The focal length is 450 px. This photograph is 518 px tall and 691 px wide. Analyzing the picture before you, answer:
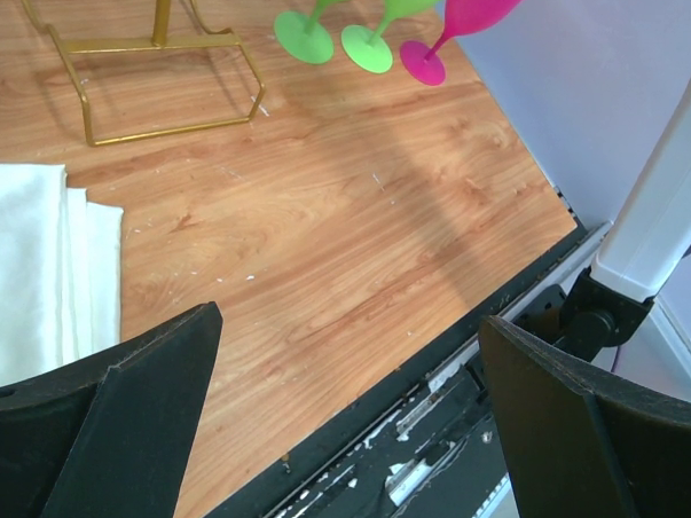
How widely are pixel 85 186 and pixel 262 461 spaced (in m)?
0.252

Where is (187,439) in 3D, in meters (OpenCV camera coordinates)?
(-0.044, 0.050, 0.124)

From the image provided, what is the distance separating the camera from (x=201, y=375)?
13.3 cm

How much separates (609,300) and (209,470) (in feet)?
1.166

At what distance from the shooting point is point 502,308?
0.518m

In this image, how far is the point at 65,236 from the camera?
1.029 feet

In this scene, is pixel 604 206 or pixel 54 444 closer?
pixel 54 444

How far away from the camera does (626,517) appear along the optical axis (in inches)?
2.75

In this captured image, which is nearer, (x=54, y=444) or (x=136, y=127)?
(x=54, y=444)

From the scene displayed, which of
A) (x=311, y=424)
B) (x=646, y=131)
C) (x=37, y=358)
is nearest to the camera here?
(x=37, y=358)

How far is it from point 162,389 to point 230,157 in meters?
0.344

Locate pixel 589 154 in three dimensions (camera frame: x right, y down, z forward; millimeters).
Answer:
(371, -159, 673)

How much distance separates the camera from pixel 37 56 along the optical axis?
0.370 meters

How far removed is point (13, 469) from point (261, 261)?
336 millimetres

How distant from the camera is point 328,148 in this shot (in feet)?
1.574

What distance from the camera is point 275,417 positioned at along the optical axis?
13.76 inches

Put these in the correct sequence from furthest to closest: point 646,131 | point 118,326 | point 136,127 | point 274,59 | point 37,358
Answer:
point 646,131 → point 274,59 → point 136,127 → point 118,326 → point 37,358

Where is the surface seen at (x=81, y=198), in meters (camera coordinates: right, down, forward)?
(-0.197, -0.045, 0.334)

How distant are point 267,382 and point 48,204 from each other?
0.204 metres

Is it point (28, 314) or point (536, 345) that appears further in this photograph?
point (28, 314)

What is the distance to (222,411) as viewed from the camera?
33.3 cm

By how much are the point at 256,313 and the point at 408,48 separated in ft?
1.444

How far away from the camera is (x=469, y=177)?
57.2 centimetres
